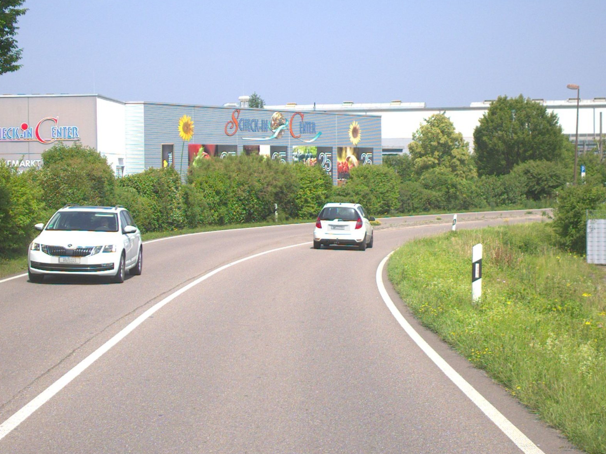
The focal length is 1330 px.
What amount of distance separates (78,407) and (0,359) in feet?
12.2

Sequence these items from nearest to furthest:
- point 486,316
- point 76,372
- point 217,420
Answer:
1. point 217,420
2. point 76,372
3. point 486,316

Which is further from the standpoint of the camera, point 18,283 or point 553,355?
point 18,283

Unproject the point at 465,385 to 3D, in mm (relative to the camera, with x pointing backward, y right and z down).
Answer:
(-11668, 1418, 1377)

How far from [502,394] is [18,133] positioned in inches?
2522

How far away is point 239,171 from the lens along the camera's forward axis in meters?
64.3

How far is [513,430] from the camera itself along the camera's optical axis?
934cm

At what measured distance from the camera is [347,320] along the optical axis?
1811 centimetres

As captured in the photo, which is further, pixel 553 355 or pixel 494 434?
pixel 553 355

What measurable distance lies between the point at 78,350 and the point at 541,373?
5.26 m

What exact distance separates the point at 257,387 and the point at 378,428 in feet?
7.41

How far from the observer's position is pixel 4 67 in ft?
87.7

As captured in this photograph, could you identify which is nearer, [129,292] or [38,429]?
[38,429]

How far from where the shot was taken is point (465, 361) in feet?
44.4

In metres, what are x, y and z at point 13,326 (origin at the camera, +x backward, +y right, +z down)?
(-16.64, -3.62, 1.24)

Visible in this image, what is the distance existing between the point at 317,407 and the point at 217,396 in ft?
3.09

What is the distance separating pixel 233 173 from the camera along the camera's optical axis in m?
63.1

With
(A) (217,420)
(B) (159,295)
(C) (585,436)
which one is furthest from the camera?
(B) (159,295)

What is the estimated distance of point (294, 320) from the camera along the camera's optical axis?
1800 cm

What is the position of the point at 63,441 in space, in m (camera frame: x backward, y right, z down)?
(-8.78, -1.58, 1.41)

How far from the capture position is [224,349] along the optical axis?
14.5 meters

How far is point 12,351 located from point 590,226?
5127 centimetres

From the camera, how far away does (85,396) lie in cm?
1078
